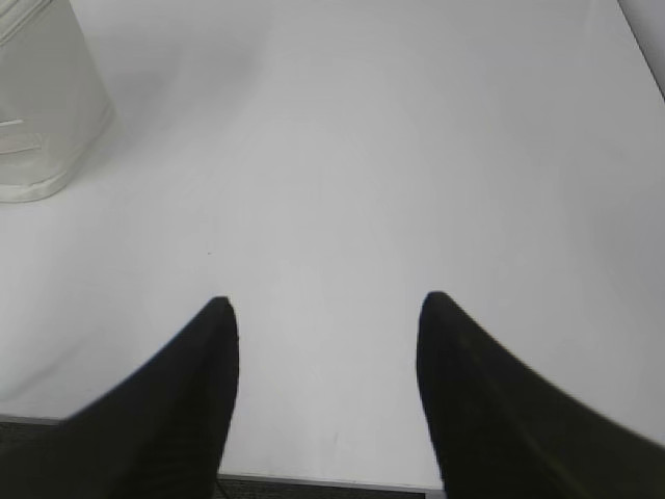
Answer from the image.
> In the eye-in-hand camera, how far vertically is the lid at 10,23 from the gripper's approach line?
up 5.8 cm
> The lid at 10,23, relative to the gripper: left side or right side?
left
> How far should I advance the hand so its fingertips are level with the lid at 10,23?
26.1 cm
